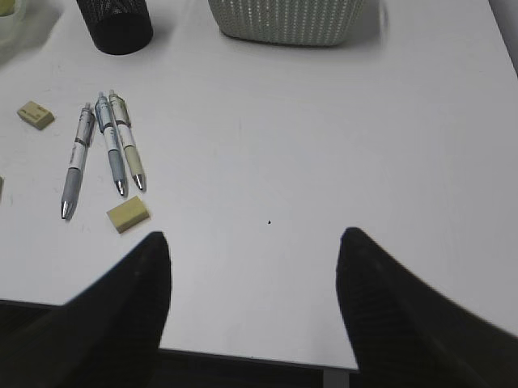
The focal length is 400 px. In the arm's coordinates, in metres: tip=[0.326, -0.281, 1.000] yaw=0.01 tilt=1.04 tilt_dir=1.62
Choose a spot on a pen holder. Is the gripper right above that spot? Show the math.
Pen holder: at (119, 24)
Where the gripper would land: (271, 377)
Gap right in the image ≈ -0.157 m
Gap up in the image ≈ 0.355 m
Image right, in the arm's axes = (cos(yaw), sin(yaw)) = (cos(0.01), sin(0.01)) = (1.000, 0.010)
Image up, in the arm's axes = (-sin(yaw), cos(yaw)) = (-0.010, 1.000)
Move = gap right × image right + gap up × image up = -0.157 × (1.000, 0.010) + 0.355 × (-0.010, 1.000) = (-0.161, 0.353) m
Goal = tip + move = (0.326, -0.281) + (-0.161, 0.353) = (0.165, 0.072) m
Distance to move = √((-0.161)² + 0.353²) = 0.388 m
Lined up (within 0.02 m)? 0.388 ≥ 0.02, so no
